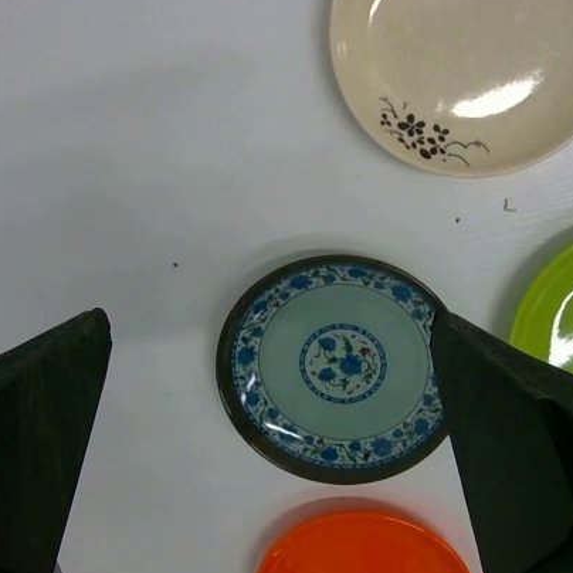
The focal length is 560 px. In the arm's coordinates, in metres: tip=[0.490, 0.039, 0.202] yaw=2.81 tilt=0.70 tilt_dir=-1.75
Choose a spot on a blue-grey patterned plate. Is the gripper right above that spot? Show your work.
Blue-grey patterned plate: at (326, 377)
Where the gripper would land: (322, 230)
Gap right in the image ~ 0.002 m
Gap up in the image ~ -0.094 m
Image right, in the arm's axes = (cos(yaw), sin(yaw)) = (cos(2.81), sin(2.81)) = (-0.946, 0.326)
Image up, in the arm's axes = (-sin(yaw), cos(yaw)) = (-0.326, -0.946)
Move = gap right * image right + gap up * image up = 0.002 * (-0.946, 0.326) + (-0.094) * (-0.326, -0.946) = (0.029, 0.090) m
New position = tip + move = (0.490, 0.039) + (0.029, 0.090) = (0.519, 0.129) m
Distance to move = sqrt(0.029**2 + 0.090**2) = 0.095 m
Lined up (within 0.02 m)? 0.095 >= 0.02, so no
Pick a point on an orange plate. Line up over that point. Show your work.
Orange plate: at (355, 552)
Where the gripper would land: (322, 230)
Gap right in the image ~ 0.021 m
Gap up in the image ~ -0.223 m
Image right, in the arm's axes = (cos(yaw), sin(yaw)) = (cos(2.81), sin(2.81)) = (-0.946, 0.326)
Image up, in the arm's axes = (-sin(yaw), cos(yaw)) = (-0.326, -0.946)
Move = gap right * image right + gap up * image up = 0.021 * (-0.946, 0.326) + (-0.223) * (-0.326, -0.946) = (0.053, 0.218) m
New position = tip + move = (0.490, 0.039) + (0.053, 0.218) = (0.543, 0.257) m
Distance to move = sqrt(0.053**2 + 0.218**2) = 0.224 m
Lined up before the move (within 0.02 m)? 0.224 >= 0.02, so no
